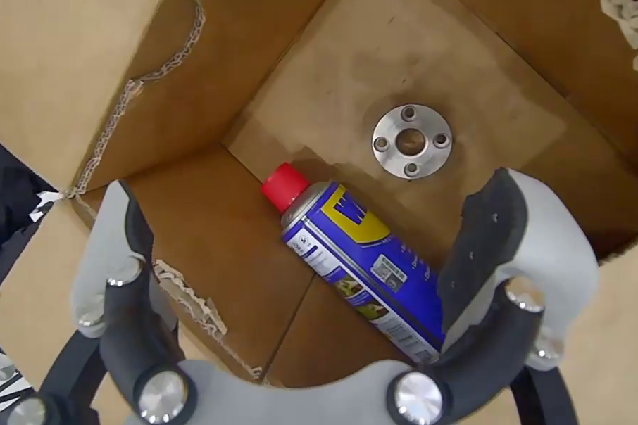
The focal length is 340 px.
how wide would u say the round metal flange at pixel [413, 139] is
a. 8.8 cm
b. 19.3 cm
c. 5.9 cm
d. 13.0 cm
c
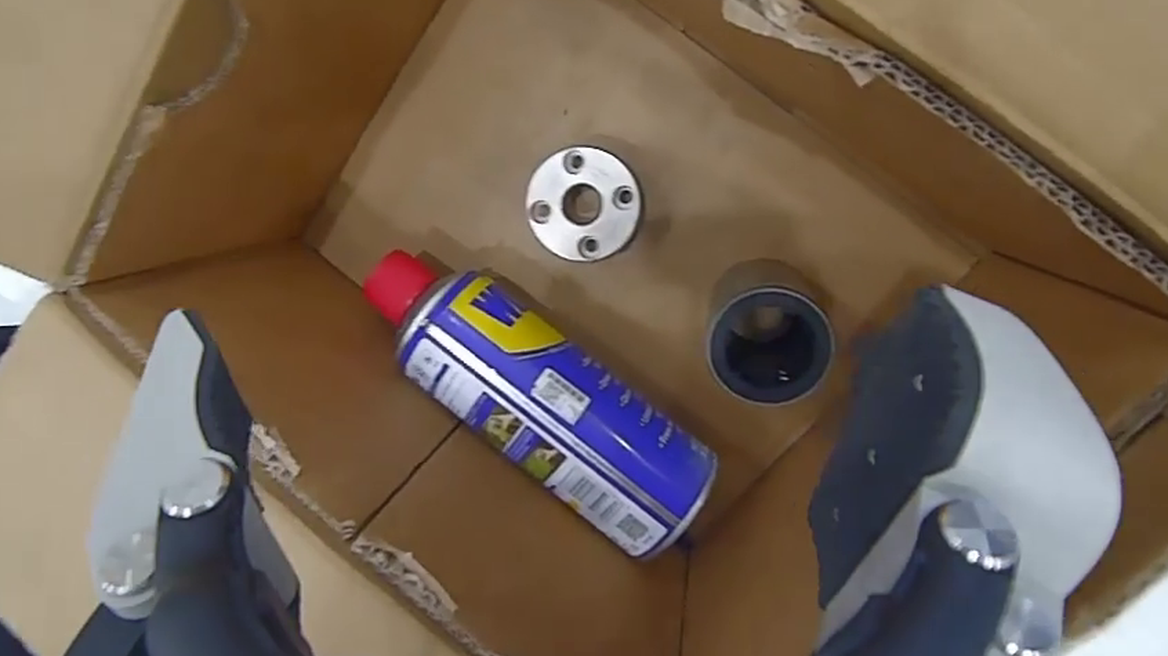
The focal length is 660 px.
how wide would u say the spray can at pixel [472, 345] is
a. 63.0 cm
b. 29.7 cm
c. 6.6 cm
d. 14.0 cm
c
